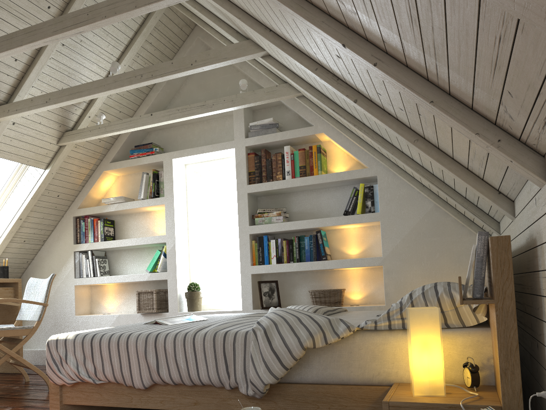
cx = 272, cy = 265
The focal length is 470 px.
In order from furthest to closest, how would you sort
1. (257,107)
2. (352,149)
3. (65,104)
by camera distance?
(257,107) → (352,149) → (65,104)

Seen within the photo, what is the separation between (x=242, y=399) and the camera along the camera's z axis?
1.76m

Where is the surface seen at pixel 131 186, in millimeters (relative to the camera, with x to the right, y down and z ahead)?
(-1340, -759, 4456)

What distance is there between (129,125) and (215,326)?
2320mm

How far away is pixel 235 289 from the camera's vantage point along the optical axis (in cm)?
420

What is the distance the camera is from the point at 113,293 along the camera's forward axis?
4.50 m

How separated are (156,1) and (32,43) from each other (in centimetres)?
74

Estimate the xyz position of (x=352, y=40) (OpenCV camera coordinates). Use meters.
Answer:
(0.19, -0.56, 1.15)

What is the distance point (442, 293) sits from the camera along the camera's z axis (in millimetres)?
1596

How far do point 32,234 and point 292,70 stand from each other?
312 cm

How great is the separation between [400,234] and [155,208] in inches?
86.2

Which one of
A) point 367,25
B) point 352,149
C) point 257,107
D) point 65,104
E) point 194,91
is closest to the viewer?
point 367,25

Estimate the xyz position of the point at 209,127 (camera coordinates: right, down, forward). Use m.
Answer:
(-0.57, -1.22, 4.16)

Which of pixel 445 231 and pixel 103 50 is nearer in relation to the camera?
pixel 445 231

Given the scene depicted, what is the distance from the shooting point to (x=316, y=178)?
3.57 metres

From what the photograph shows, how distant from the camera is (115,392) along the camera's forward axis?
1977 millimetres

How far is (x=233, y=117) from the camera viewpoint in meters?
3.85

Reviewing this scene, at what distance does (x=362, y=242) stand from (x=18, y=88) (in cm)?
270

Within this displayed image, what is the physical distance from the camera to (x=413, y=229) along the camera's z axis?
130 inches

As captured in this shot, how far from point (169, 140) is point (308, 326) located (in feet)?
10.5

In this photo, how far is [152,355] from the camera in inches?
72.1

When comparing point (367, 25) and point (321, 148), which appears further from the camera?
point (321, 148)

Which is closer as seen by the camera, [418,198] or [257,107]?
[418,198]
